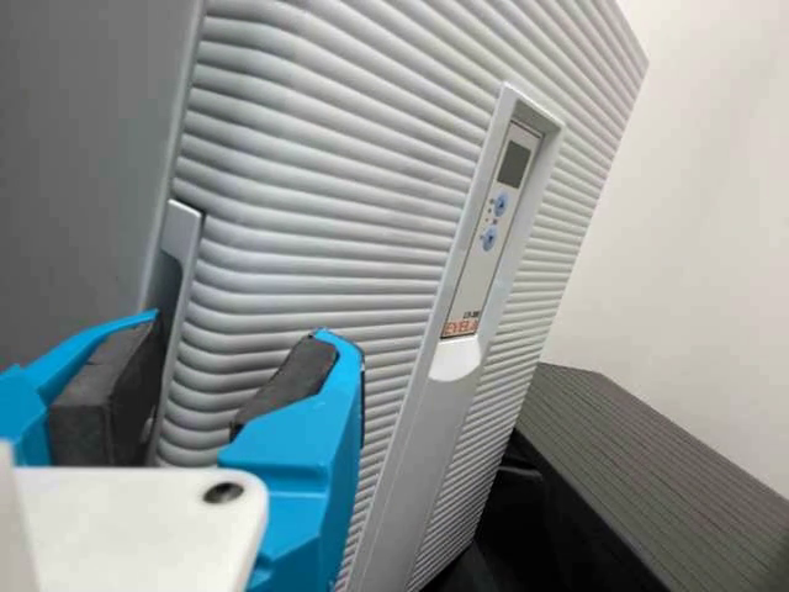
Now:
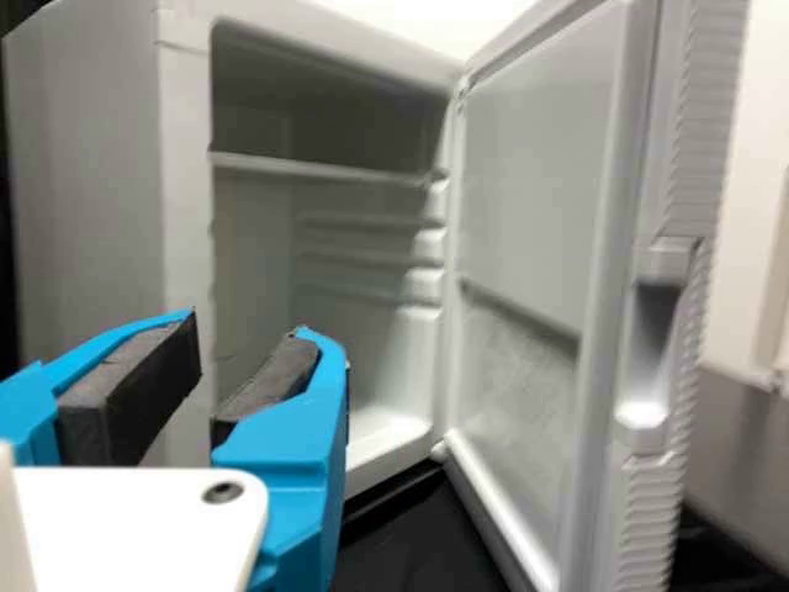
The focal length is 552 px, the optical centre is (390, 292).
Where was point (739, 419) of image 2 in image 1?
out of view
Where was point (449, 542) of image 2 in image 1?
out of view
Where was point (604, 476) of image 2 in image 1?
out of view
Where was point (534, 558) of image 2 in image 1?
out of view
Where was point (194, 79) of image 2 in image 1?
out of view
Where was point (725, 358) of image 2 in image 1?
[744, 454]
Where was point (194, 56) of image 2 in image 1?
out of view
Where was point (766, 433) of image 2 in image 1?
out of view
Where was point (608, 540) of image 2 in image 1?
out of view
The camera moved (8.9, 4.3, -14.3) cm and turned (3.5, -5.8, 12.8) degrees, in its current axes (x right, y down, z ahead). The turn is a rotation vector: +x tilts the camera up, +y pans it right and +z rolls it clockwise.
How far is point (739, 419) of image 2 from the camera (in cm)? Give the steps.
Same point in image 1: out of view, so can't triangulate
Depth ≈ 51.3 cm
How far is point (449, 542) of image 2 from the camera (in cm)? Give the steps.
Same point in image 1: out of view, so can't triangulate
Depth ≈ 51.0 cm
